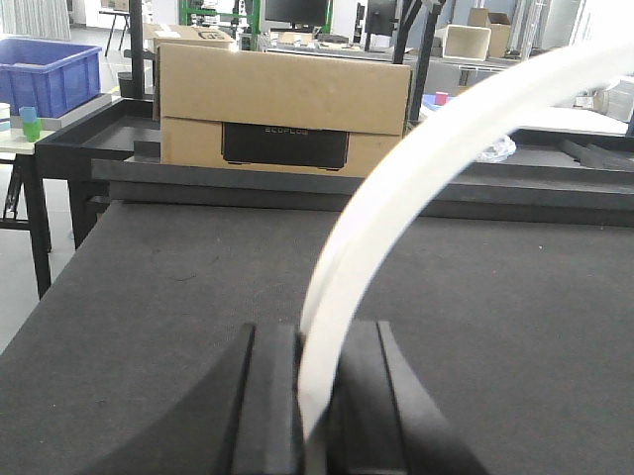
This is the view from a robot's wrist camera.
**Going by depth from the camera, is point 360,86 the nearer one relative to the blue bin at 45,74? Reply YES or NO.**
YES

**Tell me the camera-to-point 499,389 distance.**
Around 55.5 centimetres.

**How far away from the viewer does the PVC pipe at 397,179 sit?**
About 8.6 centimetres.

